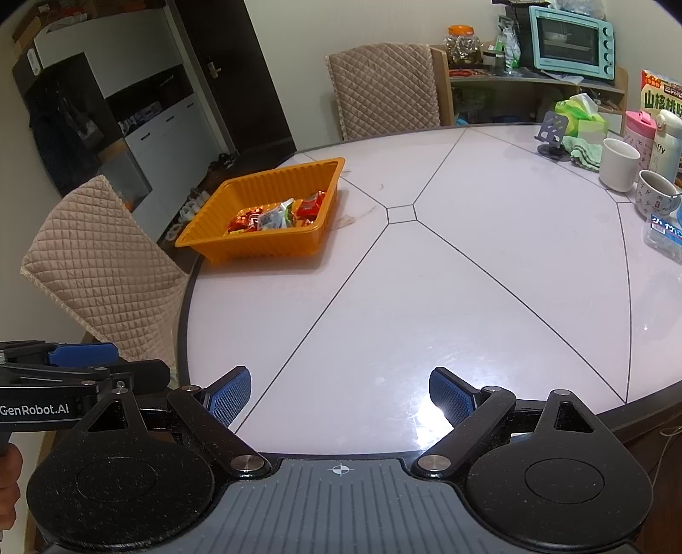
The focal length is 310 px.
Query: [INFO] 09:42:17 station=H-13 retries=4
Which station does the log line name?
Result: The log line names station H-13.
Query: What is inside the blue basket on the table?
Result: The basket is orange, not blue, and it holds some wrapped packets.
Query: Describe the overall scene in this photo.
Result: A glossy white table with dark lines across its top fills most of an indoor room, with a basket of packets on it and mugs and other items at its right edge. Quilted chairs stand around it, with a dark door, cabinets and a toaster oven behind. Black gripper parts with blue pads are in the foreground.
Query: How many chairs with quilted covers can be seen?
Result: Two chairs with quilted covers can be seen.
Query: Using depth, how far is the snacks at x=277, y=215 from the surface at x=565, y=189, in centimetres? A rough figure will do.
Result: 53 cm
